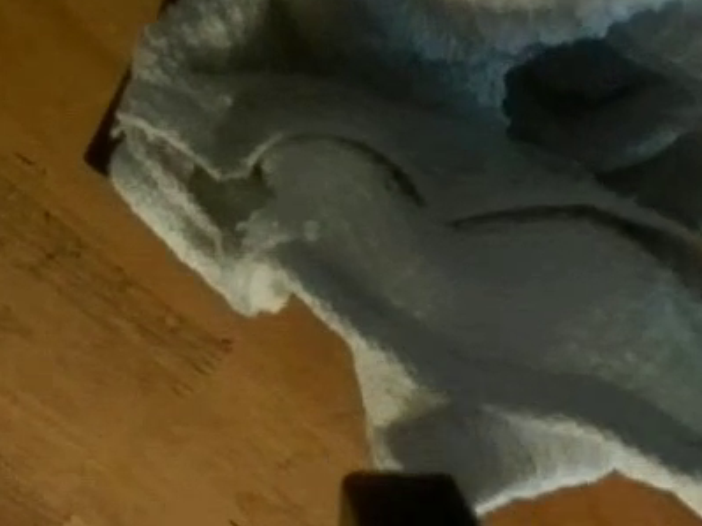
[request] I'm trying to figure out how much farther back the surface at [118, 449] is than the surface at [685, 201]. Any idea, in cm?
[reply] The surface at [118, 449] is farther by 14.1 cm.
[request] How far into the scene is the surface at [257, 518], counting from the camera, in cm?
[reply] It's roughly 39.6 cm from the lens.
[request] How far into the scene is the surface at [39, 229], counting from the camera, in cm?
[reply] It's 36.8 cm away.
